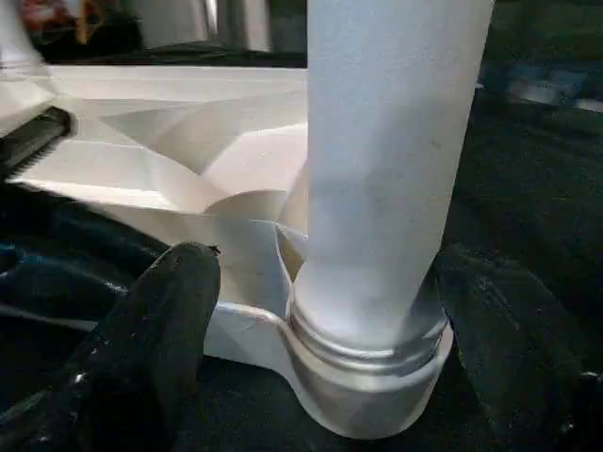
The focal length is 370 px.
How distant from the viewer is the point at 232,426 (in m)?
0.168

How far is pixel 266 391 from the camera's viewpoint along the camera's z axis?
0.182 meters

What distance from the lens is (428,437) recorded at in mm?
161

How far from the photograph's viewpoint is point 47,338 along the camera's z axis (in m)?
0.215

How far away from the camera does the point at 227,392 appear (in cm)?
18.2

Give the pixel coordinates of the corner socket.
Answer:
[368,376]
